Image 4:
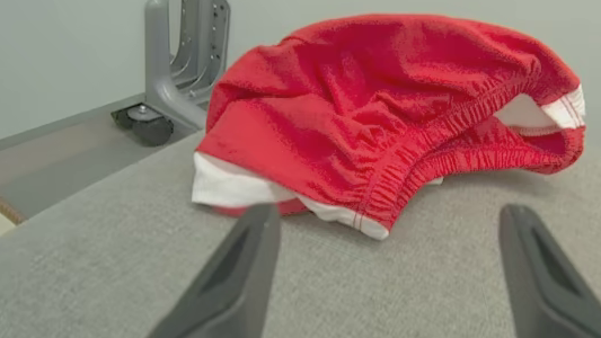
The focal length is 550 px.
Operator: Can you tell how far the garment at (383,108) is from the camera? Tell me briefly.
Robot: About 334 millimeters from the camera.
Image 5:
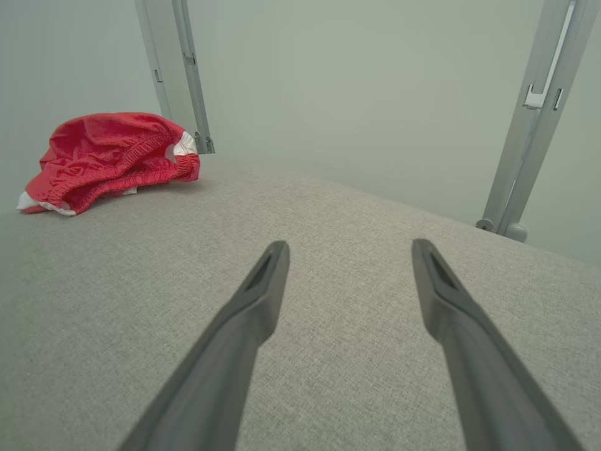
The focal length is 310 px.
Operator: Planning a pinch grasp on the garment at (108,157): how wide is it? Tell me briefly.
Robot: I'd estimate 103 millimeters.
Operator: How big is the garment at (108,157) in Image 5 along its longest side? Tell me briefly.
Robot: Maybe 216 millimeters.
